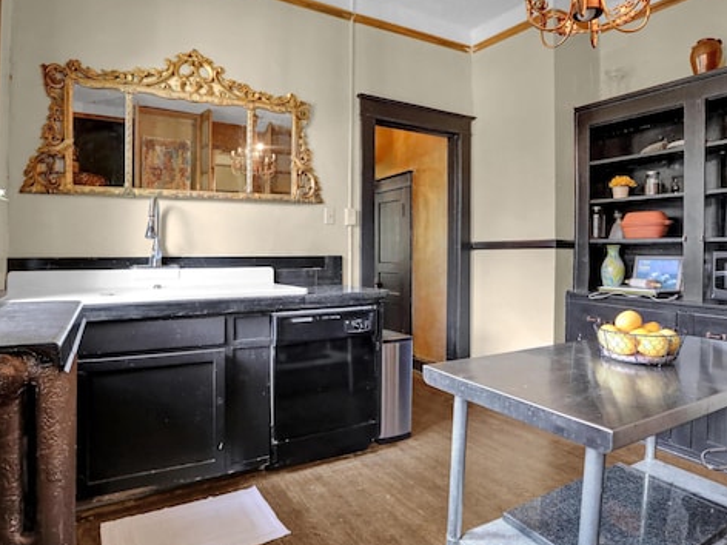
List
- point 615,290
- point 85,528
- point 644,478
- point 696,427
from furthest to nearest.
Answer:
point 615,290 > point 696,427 > point 85,528 > point 644,478

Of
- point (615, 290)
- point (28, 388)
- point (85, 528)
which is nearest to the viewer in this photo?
point (28, 388)

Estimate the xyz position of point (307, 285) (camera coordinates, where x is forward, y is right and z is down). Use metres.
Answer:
(3.41, -0.37, 0.08)

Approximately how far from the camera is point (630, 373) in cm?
141

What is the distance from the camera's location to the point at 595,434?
3.24 feet

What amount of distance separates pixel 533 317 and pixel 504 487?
1.60 meters

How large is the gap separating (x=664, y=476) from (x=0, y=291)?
2.98m

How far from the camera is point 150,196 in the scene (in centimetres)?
298

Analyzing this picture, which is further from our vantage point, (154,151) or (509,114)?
(509,114)

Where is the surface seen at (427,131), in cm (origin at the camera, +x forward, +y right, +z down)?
(405, 52, -115)

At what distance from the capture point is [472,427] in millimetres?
3377

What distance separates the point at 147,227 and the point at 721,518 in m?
2.93

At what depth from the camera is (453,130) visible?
4.12m

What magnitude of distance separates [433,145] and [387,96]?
0.94m

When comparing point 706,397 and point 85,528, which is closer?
point 706,397

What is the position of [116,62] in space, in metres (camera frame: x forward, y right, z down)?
(2.89, -1.39, -1.19)

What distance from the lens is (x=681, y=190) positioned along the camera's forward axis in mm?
3142

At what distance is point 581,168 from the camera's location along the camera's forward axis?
3.45 m

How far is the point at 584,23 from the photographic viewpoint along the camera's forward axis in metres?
1.93

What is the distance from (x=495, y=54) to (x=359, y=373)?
2826 millimetres

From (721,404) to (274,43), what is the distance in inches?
125

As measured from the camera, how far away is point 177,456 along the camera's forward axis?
2439 mm
